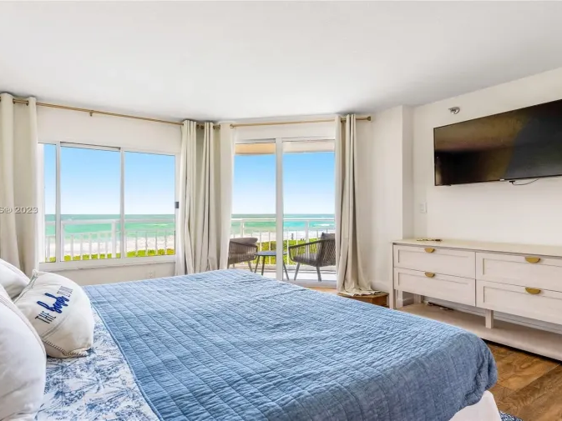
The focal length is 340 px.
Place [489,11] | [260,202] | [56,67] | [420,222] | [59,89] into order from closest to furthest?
[489,11] → [56,67] → [59,89] → [420,222] → [260,202]

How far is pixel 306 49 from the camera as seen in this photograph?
2.55 metres

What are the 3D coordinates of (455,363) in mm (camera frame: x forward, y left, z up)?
(1308, -654, -574)

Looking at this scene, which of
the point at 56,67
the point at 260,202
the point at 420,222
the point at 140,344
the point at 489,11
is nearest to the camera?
the point at 140,344

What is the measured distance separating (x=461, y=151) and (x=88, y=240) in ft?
14.7

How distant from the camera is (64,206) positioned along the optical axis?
391 cm

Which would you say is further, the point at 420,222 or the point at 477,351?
the point at 420,222

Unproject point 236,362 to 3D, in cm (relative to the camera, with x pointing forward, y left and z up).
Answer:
(116, 15, -51)

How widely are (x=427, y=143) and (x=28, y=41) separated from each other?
381 centimetres

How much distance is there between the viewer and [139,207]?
4.41 metres

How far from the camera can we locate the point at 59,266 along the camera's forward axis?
12.3 feet

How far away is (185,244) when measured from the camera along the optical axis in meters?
4.32

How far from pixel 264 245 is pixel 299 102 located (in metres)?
2.55

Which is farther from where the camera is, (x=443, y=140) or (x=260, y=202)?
(x=260, y=202)

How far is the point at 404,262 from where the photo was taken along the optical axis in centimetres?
353

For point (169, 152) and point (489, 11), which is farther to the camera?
point (169, 152)

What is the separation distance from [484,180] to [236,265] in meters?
3.35

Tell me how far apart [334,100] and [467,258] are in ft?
6.74

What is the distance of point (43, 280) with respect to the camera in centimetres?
143

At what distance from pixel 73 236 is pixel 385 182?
3901 mm

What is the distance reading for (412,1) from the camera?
1989 mm

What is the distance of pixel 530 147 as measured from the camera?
2.90m

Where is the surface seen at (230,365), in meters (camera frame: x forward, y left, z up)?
(1.13, 0.17, -0.51)
